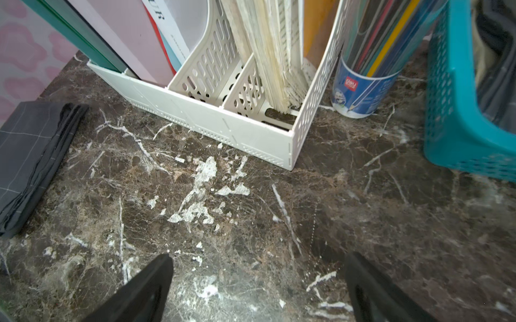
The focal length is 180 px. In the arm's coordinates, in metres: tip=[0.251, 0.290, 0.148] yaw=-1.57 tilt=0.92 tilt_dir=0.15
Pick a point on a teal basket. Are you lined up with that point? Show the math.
Teal basket: pixel (452, 106)
Spot straight below the gripper: (278, 258)
Gap right in the picture: about 0.151 m
Gap up in the picture: about 0.104 m
Picture right, in the arm's axes = (cos(yaw), sin(yaw)) = (cos(-1.57), sin(-1.57)) = (0.001, -1.000)
Picture up, in the arm's axes = (-sin(yaw), cos(yaw)) = (1.000, 0.001)
Move = gap right * picture right + gap up * picture up = 0.151 * (0.001, -1.000) + 0.104 * (1.000, 0.001) = (0.104, -0.151) m
Target = tip + move = (0.251, 0.290) + (0.104, -0.151) = (0.355, 0.139) m
Length of the move = sqrt(0.104^2 + (-0.151)^2) = 0.183 m
Lined up (within 0.02 m)? 0.183 >= 0.02, so no
